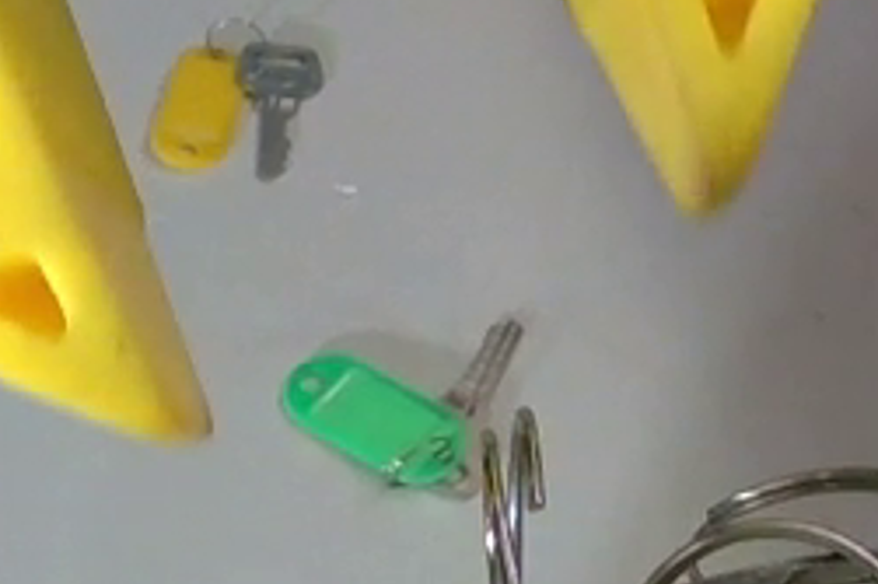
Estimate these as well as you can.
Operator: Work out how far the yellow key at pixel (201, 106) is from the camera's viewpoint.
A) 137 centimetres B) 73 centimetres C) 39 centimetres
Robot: C
